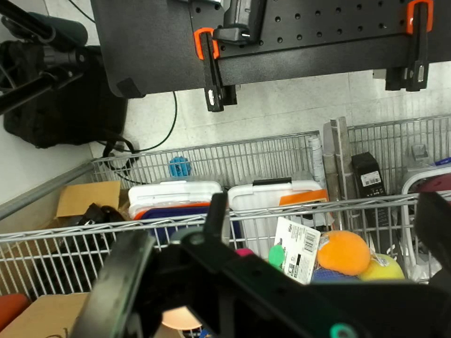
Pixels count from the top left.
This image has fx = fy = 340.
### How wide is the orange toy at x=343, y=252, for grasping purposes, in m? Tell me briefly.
The physical width of the orange toy at x=343, y=252 comes out to 0.077m.

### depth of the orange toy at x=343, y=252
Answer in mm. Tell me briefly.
From the viewpoint of this photo, the orange toy at x=343, y=252 is 529mm away.

